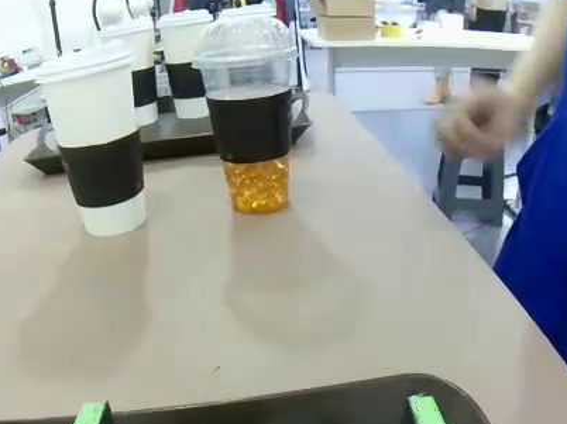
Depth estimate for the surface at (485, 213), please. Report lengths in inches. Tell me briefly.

92.2 inches from the camera.

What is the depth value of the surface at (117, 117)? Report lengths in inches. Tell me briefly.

Roughly 16.5 inches from the viewpoint.

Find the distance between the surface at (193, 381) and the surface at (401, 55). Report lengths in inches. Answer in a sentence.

They're about 70.5 inches apart.

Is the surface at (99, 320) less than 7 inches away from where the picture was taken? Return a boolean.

False

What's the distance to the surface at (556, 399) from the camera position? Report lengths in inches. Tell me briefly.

9.5 inches from the camera.

